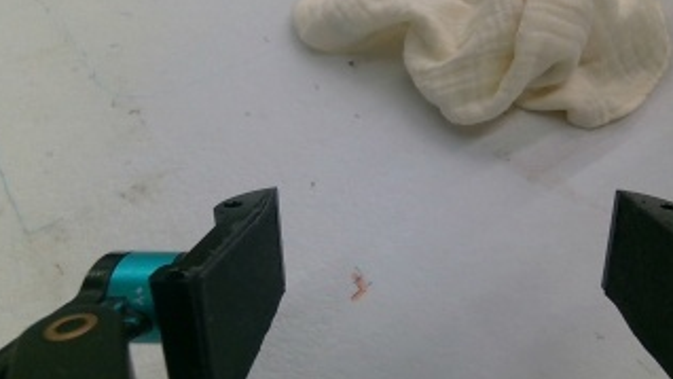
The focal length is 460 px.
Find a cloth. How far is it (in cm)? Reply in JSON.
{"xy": [530, 30], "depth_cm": 20.8}
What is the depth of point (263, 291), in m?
0.09
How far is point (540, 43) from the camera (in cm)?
20.9
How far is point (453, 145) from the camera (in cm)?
22.0
